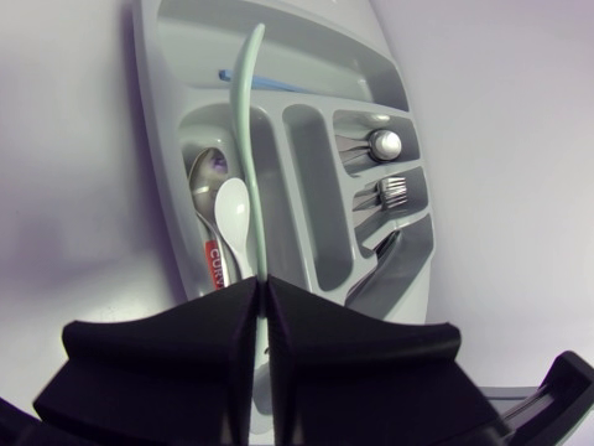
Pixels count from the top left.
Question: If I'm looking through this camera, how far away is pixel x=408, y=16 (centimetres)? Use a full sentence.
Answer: The depth of pixel x=408, y=16 is 51.1 centimetres.

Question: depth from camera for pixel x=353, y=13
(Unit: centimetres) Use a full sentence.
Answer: In this image, the depth of pixel x=353, y=13 is roughly 41.5 centimetres.

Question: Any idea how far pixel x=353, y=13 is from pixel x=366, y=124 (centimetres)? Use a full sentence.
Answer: The segment joining pixel x=353, y=13 and pixel x=366, y=124 has a length of 29.7 centimetres.

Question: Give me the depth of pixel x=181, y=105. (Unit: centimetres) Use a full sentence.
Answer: The distance between the lens and pixel x=181, y=105 is 11.4 centimetres.

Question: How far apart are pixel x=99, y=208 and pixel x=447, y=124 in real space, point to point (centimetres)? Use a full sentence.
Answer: The 3D distance between pixel x=99, y=208 and pixel x=447, y=124 comes to 66.3 centimetres.

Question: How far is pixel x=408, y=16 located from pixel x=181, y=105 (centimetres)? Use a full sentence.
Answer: Pixel x=408, y=16 and pixel x=181, y=105 are 68.4 centimetres apart.

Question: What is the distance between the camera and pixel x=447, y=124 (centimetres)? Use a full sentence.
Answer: Measured from the camera, pixel x=447, y=124 is 55.3 centimetres away.

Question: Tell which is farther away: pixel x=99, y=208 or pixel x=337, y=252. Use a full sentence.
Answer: Of pixel x=99, y=208 and pixel x=337, y=252, the more remote from the camera is pixel x=337, y=252.

